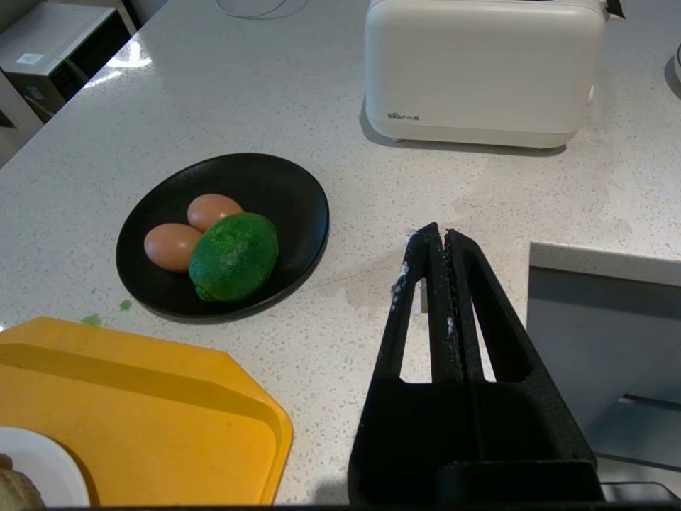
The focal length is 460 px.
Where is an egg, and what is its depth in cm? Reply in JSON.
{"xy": [170, 240], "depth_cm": 41.2}
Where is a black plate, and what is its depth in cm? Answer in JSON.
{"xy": [272, 187], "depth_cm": 49.7}
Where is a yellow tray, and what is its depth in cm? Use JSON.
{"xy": [170, 426], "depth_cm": 35.9}
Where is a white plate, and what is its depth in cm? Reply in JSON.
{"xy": [41, 460], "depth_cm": 34.3}
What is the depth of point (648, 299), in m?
0.527
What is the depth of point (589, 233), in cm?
46.2
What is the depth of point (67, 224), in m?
0.485
